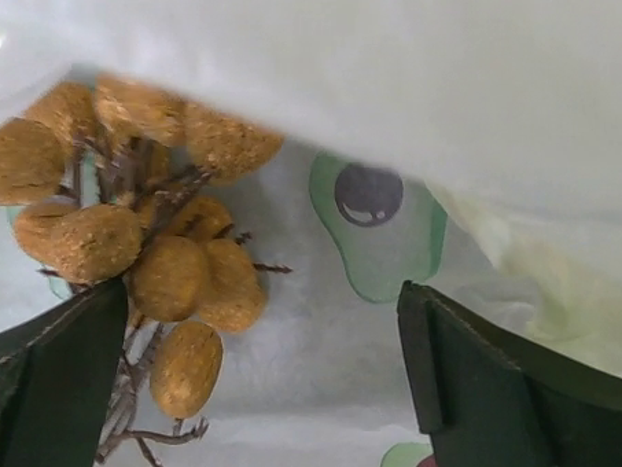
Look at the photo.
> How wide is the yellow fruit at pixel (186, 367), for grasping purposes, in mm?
18 mm
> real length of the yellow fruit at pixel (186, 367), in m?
0.027 m
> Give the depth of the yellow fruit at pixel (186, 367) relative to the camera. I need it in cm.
14.9 cm
